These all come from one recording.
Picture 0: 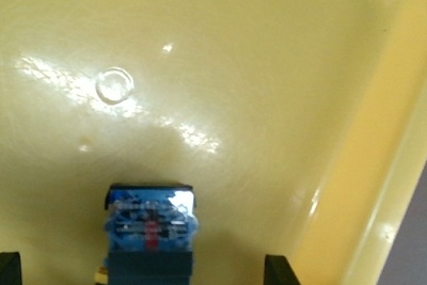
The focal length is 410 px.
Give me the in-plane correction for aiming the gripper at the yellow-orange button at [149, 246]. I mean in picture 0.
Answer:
Right 0.2 cm; up 0.9 cm.
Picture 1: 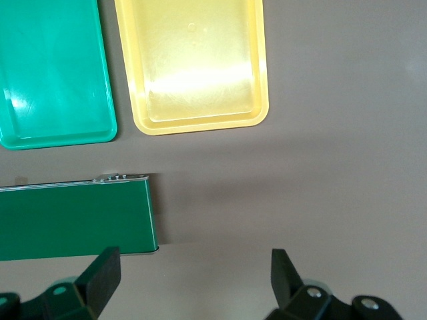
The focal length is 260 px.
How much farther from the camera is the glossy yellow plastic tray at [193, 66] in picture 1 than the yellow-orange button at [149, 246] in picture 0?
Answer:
34.9 cm.
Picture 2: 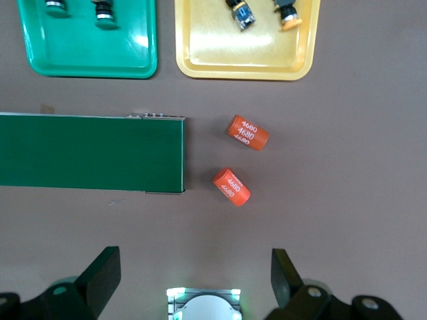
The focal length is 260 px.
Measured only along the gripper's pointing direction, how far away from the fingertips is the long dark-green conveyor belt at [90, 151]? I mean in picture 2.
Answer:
35.6 cm.
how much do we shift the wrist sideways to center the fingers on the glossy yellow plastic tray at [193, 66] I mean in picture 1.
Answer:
Left 2.8 cm.
